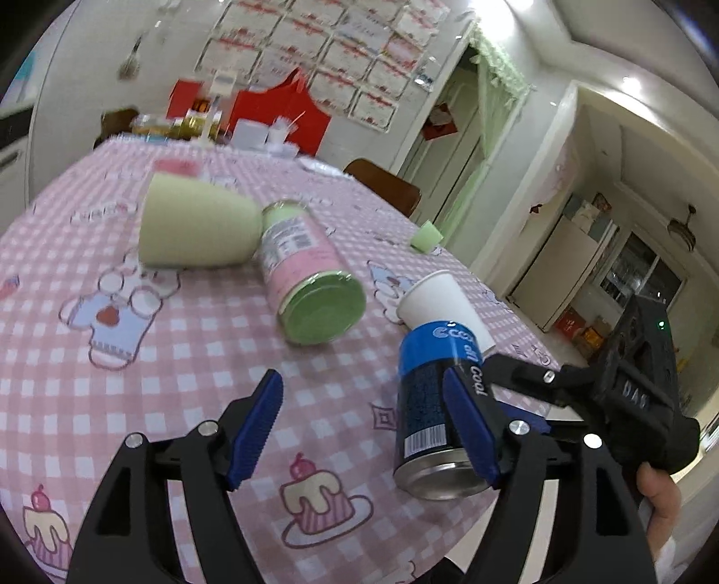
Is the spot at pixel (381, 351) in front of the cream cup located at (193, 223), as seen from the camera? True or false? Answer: False
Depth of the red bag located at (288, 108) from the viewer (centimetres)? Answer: 87.7 cm.
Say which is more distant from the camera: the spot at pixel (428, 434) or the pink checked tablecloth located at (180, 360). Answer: The pink checked tablecloth located at (180, 360) is farther.
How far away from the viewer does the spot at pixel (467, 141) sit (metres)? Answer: Roughly 1.958 m from the viewpoint.
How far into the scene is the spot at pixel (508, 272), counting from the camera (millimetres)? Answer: About 3030 mm from the camera.
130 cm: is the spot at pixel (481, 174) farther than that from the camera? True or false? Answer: True
